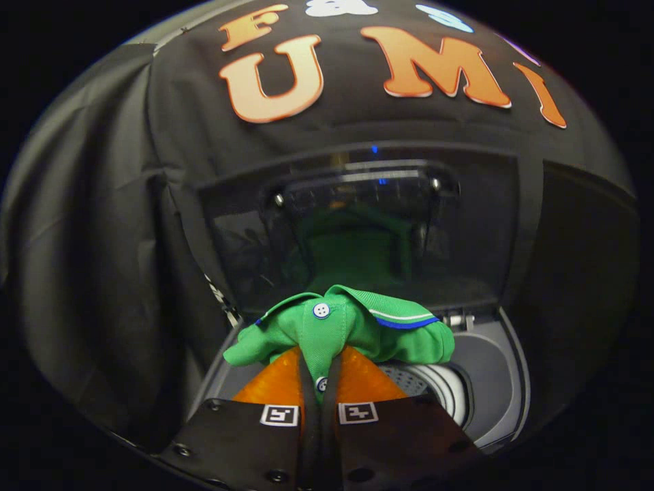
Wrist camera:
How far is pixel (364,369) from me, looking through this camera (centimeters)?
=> Maybe 9 centimeters.
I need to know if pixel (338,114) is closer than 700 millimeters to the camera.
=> Yes
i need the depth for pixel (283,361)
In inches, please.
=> Estimated at 4 inches.
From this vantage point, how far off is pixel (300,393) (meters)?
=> Estimated at 0.08 meters.
